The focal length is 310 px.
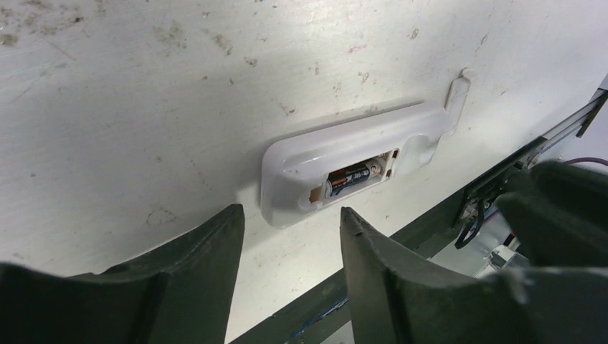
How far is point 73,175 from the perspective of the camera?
0.102 metres

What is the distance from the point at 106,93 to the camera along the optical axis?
9.5 cm

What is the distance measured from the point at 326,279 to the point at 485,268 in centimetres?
81.6

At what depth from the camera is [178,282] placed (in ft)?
0.245

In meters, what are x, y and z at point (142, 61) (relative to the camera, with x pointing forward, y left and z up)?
(0.096, 0.050, 0.035)

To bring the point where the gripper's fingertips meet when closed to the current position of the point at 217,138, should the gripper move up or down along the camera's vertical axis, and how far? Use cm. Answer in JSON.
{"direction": "up", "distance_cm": 3.2}

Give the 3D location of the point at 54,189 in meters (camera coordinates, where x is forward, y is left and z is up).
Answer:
(0.101, 0.082, -0.004)

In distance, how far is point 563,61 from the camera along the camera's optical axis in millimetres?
319

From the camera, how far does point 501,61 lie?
0.780 feet

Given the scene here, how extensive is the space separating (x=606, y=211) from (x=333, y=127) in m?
0.122

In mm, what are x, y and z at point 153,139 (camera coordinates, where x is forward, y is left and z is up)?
(112, 54, 13)

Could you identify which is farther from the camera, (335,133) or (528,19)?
(528,19)

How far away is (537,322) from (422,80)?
18.3 cm

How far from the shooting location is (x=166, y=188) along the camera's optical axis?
4.96 inches

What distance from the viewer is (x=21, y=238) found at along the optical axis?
103 millimetres

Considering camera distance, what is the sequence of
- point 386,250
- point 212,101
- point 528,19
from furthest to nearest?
point 528,19 → point 212,101 → point 386,250

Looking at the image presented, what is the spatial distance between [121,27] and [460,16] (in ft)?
0.579

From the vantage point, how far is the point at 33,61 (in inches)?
3.18

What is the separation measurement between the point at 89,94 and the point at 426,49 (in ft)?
0.543

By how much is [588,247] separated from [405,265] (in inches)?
3.32

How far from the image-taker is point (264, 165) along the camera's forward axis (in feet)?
0.477

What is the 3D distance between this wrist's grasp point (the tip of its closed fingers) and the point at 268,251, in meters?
0.056

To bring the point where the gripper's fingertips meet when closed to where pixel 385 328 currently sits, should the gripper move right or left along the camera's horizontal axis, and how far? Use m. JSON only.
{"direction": "right", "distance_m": 0.024}

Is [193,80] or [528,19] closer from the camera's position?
[193,80]

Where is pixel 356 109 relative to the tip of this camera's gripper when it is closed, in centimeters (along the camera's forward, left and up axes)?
(1.9, -3.5, 5.3)

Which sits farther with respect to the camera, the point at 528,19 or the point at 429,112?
the point at 528,19

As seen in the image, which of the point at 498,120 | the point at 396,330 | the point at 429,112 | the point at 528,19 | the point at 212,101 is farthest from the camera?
the point at 498,120
